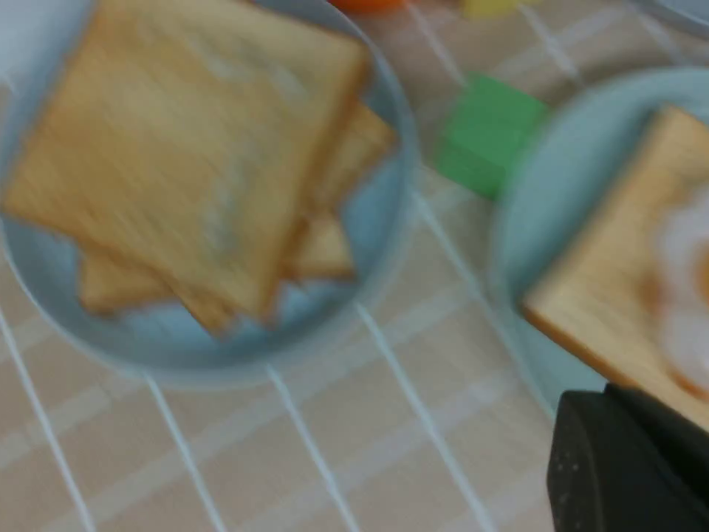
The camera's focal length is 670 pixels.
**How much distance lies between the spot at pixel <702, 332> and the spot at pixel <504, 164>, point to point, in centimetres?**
About 10.3 cm, straight-line.

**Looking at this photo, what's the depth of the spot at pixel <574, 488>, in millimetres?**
I'd say 100 mm.

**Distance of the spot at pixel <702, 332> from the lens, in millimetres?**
The camera is 259 mm from the spot at pixel <702, 332>.

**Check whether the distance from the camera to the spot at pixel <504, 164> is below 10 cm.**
nope

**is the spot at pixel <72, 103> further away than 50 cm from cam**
nope

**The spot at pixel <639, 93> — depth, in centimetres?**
It's roughly 31.8 cm from the lens.

